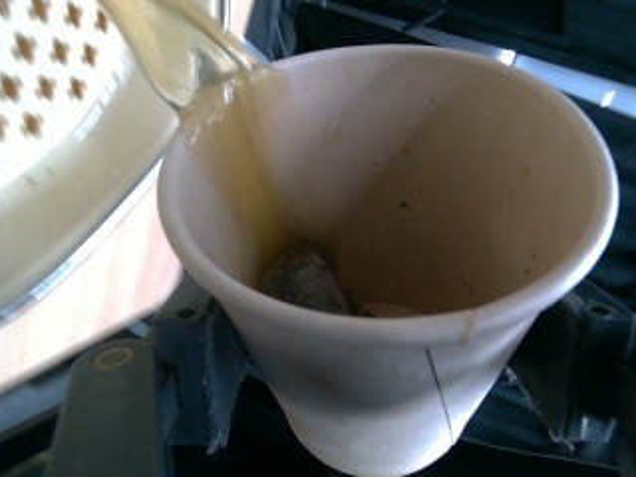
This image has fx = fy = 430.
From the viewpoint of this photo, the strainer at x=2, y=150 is 11.9 cm away.
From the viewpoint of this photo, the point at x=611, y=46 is 172.4 cm away.
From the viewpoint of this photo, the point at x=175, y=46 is 14.2 cm away.
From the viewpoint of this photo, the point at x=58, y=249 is 12.3 cm away.
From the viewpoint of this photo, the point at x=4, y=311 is 11.1 cm away.
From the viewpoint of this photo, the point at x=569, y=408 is 7.3 cm away.
